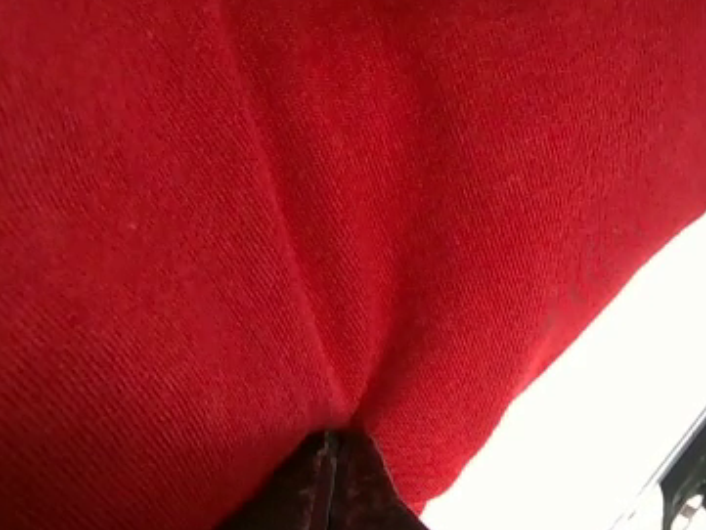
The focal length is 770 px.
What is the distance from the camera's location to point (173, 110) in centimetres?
9.9

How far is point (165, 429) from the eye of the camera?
0.106 m

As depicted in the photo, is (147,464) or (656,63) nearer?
(147,464)

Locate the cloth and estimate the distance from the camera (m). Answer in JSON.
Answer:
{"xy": [233, 171], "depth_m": 0.106}

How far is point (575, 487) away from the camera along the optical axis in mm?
290

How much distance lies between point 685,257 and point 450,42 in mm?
188

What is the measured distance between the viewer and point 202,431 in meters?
0.110

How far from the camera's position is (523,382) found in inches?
6.14

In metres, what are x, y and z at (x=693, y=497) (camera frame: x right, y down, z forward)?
(0.193, 0.132, 0.415)

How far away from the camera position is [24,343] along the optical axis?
9.2 cm

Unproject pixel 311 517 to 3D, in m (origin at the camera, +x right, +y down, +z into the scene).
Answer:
(-0.005, 0.032, 0.094)

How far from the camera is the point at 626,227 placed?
156 millimetres

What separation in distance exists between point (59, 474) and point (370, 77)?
71 millimetres

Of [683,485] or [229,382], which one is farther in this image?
[683,485]

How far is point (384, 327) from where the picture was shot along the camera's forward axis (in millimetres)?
133

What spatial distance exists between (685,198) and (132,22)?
0.123 meters

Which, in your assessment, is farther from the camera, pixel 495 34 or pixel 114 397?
pixel 495 34

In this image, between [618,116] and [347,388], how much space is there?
70 millimetres
